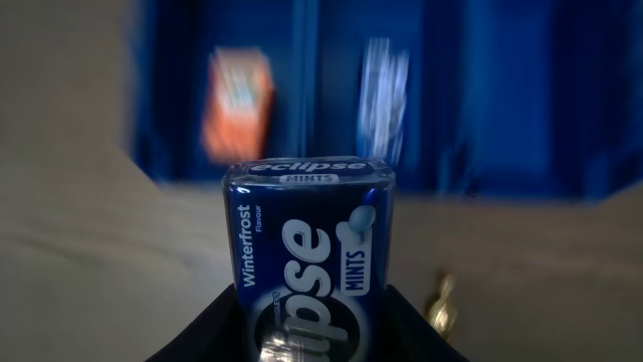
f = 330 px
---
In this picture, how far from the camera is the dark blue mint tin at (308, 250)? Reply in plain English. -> The camera sees the dark blue mint tin at (308, 250) at a depth of 2.9in.
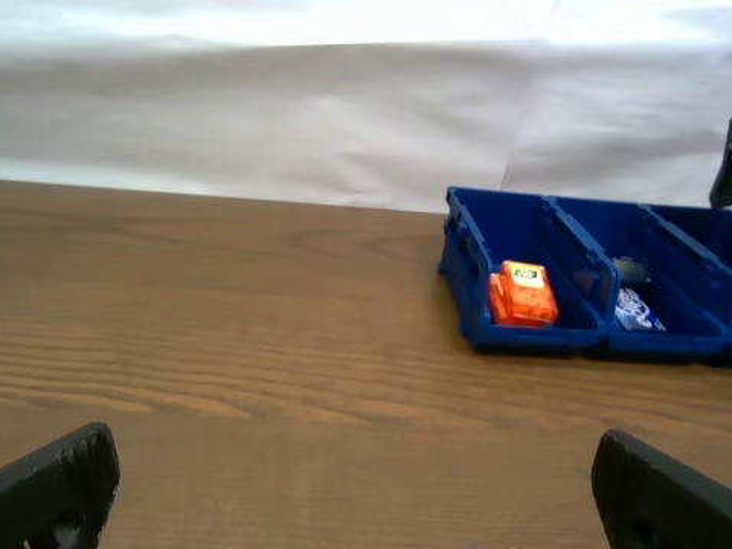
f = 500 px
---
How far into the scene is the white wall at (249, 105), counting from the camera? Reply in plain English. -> The camera sees the white wall at (249, 105) at a depth of 21.8in.
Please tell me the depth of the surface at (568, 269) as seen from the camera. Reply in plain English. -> The surface at (568, 269) appears at a camera distance of 16.7in.
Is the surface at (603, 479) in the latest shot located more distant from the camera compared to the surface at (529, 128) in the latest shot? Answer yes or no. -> no
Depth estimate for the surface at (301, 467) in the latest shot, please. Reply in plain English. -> In camera coordinates, the surface at (301, 467) in the latest shot has a depth of 11.4in.
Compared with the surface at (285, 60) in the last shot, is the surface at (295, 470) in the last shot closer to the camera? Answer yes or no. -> yes
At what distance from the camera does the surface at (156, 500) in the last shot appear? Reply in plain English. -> Relative to the camera, the surface at (156, 500) in the last shot sits at a depth of 10.2in.
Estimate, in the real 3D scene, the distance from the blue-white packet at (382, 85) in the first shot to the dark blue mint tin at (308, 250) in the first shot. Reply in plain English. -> Going straight from the blue-white packet at (382, 85) in the first shot to the dark blue mint tin at (308, 250) in the first shot covers 7.7in.
